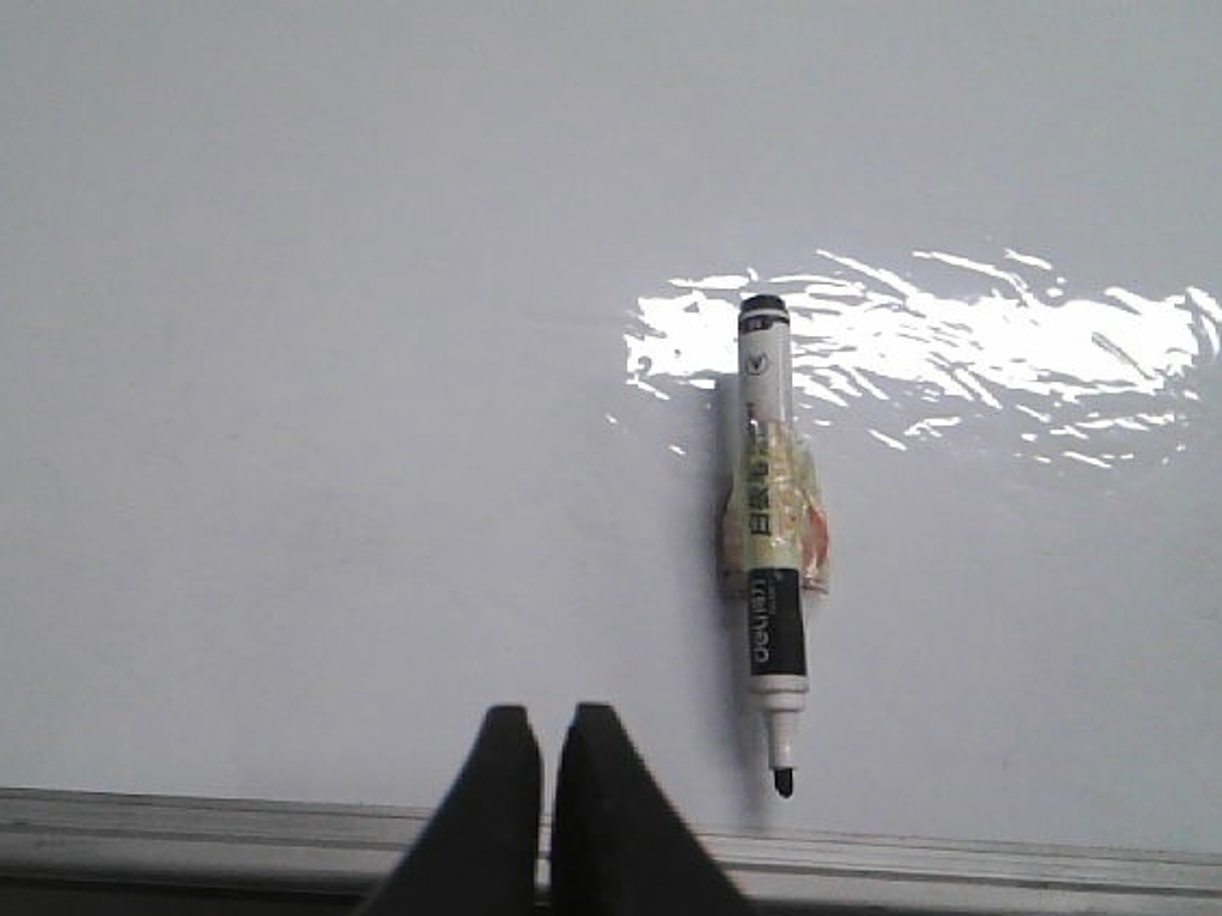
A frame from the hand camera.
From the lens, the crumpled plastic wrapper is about 0.287m away.
